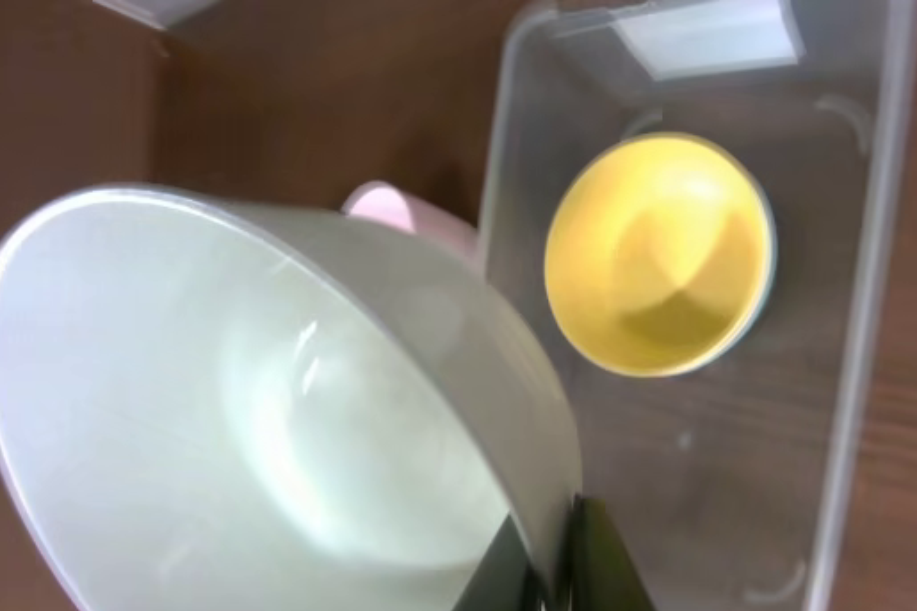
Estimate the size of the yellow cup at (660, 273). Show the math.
Physical size ≈ 12.3 cm
Opposite edges: (660, 134), (660, 374)
Size in pixels = 374 - 134 = 240 px
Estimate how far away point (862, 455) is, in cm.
29.3
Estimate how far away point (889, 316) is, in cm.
29.0
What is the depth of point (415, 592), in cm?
14.4
